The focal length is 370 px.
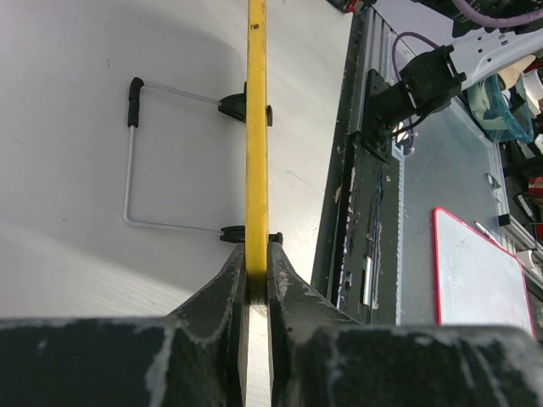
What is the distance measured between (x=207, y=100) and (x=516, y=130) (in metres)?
0.95

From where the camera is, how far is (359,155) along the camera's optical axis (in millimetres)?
584

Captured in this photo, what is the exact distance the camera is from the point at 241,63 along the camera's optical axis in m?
0.48

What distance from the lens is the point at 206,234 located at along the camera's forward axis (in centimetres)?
36.7

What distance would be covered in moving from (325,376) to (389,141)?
663mm

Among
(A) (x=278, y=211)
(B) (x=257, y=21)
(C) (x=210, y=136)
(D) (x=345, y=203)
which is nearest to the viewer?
(B) (x=257, y=21)

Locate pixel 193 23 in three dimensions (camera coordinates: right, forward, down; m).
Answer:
(-0.096, 0.448, -0.222)

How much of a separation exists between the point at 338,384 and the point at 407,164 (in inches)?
27.56

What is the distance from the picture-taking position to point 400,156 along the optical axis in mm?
673

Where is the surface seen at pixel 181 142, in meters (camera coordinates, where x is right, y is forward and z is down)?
(-0.094, 0.382, -0.064)

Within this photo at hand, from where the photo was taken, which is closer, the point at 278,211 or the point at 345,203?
the point at 278,211

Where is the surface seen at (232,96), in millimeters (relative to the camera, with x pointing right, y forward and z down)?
(-47, 439, -129)

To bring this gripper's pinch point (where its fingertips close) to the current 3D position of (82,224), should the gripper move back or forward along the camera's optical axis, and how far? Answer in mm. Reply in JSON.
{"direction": "forward", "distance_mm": 147}

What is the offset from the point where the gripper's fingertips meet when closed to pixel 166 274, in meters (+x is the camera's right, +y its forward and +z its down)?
(-0.089, 0.178, 0.045)

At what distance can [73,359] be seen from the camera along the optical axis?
1.26 inches

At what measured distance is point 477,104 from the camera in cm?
100.4

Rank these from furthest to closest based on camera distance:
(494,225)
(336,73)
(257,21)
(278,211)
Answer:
(494,225)
(336,73)
(278,211)
(257,21)

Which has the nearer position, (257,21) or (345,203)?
(257,21)

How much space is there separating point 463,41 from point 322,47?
0.702 feet

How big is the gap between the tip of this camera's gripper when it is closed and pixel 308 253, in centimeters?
31.1

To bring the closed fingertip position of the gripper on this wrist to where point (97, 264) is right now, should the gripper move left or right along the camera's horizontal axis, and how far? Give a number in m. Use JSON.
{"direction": "left", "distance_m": 0.136}

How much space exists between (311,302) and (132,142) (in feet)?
1.00

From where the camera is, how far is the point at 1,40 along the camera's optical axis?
0.30m

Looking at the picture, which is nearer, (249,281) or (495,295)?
(249,281)

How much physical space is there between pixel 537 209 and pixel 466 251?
394.7cm

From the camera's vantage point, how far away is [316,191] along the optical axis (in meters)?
0.50

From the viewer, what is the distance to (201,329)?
6.8 centimetres
